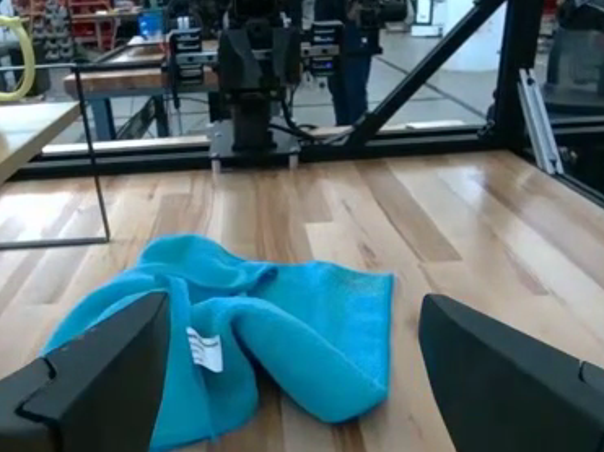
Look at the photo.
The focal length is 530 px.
The camera's distance to the spot at <551, 233> comes out to 0.535m.
The camera's distance to the spot at <235, 234> comes out to 0.542m.
The camera's distance to the spot at <446, 361> comes out to 0.096m.
The camera's distance to the spot at <8, 143> comes out to 0.344m.
The camera's distance to the spot at <168, 267> comes out to 0.442m.
The camera's distance to the spot at <173, 191> comes out to 0.660m.
The spot at <105, 400> sits 0.068m from the camera.
